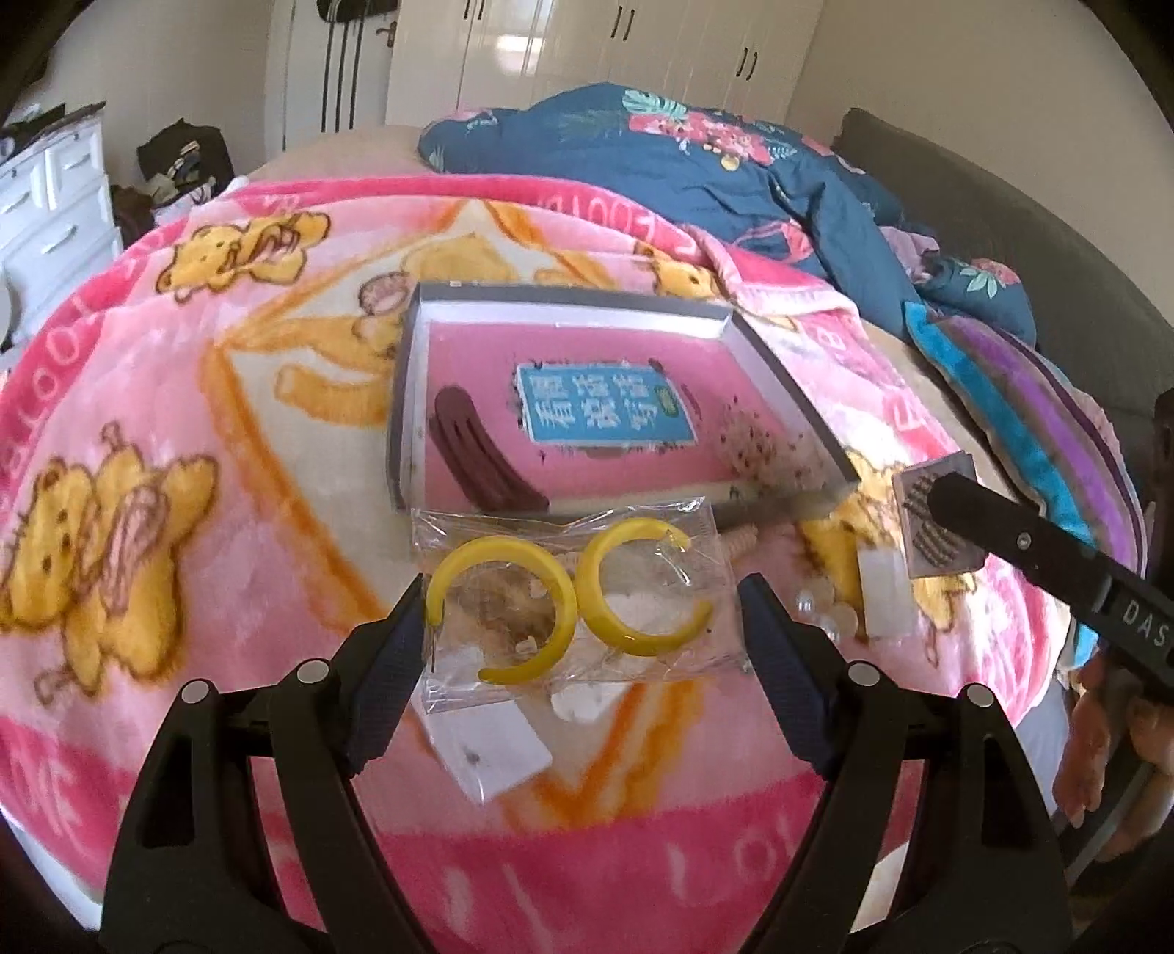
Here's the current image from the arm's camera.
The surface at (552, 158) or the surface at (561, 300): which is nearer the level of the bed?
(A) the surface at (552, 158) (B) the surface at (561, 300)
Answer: (B) the surface at (561, 300)
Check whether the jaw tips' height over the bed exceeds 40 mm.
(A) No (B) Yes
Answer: (B) Yes
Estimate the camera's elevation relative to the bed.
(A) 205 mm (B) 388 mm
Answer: (A) 205 mm
